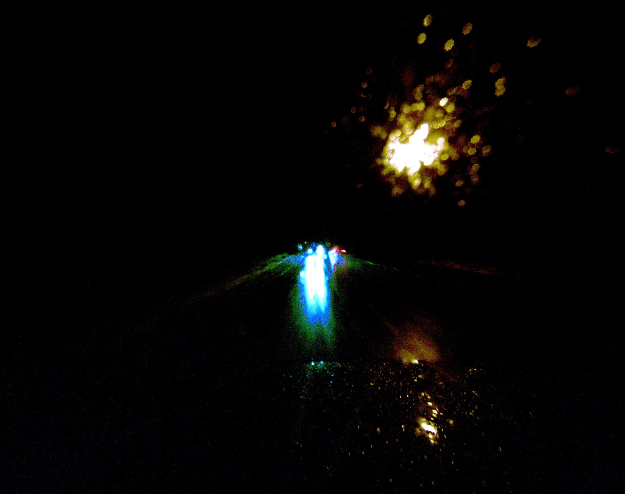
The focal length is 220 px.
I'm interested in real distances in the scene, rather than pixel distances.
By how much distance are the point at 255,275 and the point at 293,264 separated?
8.05 meters

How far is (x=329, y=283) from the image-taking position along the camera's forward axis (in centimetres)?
993

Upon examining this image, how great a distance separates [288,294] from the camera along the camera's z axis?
26.5 feet

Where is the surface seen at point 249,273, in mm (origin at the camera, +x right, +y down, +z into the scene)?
(-3727, 1399, 12815)

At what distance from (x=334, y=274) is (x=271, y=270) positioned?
5.06 m

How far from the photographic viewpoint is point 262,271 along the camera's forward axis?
14.5 metres

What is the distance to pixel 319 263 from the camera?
20593 mm

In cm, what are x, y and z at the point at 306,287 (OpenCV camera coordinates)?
(-29, 159, 912)

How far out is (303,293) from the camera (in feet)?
26.4

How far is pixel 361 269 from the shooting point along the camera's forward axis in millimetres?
14528

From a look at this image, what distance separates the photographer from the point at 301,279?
37.5ft

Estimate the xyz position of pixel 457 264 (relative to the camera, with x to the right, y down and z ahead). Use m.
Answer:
(9.38, 0.95, 14.31)

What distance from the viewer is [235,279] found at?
422 inches

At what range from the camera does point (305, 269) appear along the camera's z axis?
16.4 meters
